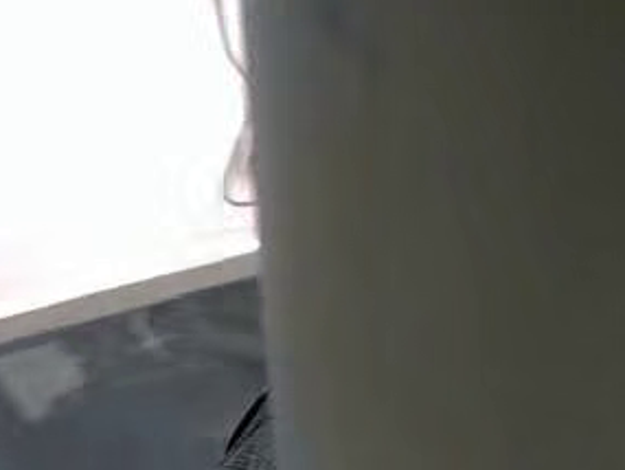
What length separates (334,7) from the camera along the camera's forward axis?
1.74 inches

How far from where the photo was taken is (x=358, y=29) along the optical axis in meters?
0.044

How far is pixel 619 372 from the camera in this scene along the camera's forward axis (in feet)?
0.141

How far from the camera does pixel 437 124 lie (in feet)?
0.139

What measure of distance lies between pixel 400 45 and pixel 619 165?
12mm

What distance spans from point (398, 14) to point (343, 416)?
24 mm

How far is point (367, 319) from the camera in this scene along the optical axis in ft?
0.161

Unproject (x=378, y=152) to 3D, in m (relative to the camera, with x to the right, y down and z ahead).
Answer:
(0.003, -0.004, 0.045)

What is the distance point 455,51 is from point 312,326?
0.77 inches

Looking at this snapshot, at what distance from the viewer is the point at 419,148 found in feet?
0.142

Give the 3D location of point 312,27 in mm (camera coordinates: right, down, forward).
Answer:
(0, -11, 46)

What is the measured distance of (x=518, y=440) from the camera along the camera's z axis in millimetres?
46

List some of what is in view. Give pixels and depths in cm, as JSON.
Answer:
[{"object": "leg", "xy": [612, 286], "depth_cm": 4.1}]

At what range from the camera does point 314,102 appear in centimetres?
4.7
